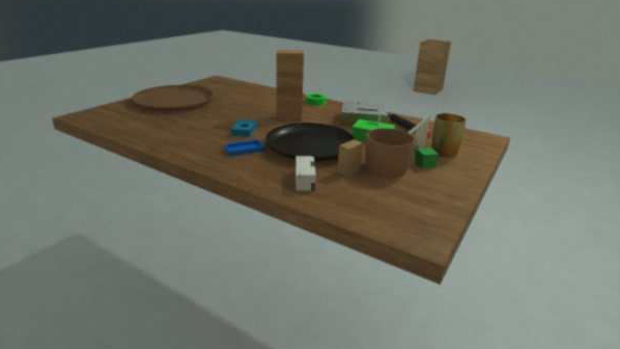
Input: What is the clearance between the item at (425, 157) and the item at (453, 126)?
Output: About 37 millimetres.
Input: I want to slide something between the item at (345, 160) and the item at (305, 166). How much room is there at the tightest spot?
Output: About 44 millimetres.
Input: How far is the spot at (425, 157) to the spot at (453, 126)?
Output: About 92 millimetres.
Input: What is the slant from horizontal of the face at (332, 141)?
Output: About 0 degrees.
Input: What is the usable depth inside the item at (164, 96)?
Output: About 14 millimetres.
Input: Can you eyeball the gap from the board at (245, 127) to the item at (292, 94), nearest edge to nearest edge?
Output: About 62 millimetres.
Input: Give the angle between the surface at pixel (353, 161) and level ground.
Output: About 90 degrees.
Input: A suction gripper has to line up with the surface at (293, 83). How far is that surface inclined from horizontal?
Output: About 90 degrees.
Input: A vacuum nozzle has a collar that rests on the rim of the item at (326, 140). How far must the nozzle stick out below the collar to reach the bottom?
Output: About 15 millimetres.
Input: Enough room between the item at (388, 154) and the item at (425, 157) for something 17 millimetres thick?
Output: Yep.
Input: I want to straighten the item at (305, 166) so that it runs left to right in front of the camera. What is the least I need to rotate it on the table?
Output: About 88 degrees.
